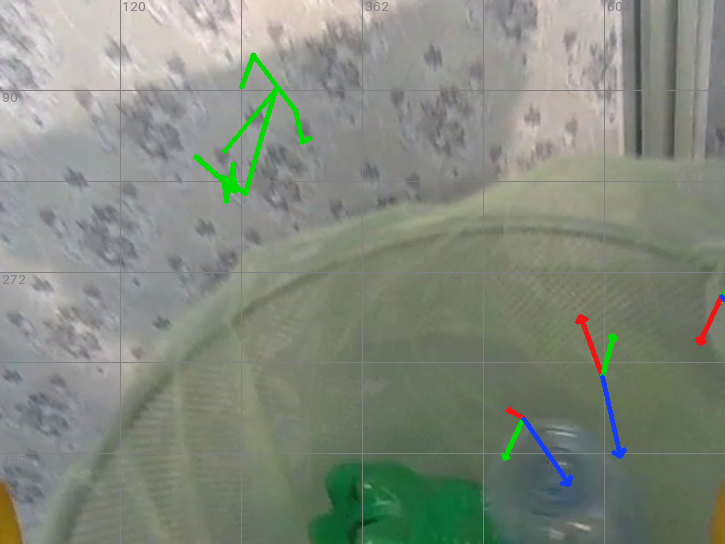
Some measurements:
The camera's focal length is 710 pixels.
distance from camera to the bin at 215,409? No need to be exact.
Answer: 28 centimetres.
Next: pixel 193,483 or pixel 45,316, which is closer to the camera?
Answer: Pixel 193,483.
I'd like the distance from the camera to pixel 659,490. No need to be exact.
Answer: 31 centimetres.
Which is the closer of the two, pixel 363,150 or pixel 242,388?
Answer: Pixel 242,388.
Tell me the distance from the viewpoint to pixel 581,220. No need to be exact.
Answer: 27 centimetres.
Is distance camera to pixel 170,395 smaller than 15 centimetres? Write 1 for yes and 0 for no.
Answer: 0
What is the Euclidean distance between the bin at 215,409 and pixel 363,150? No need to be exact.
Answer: 23 centimetres.
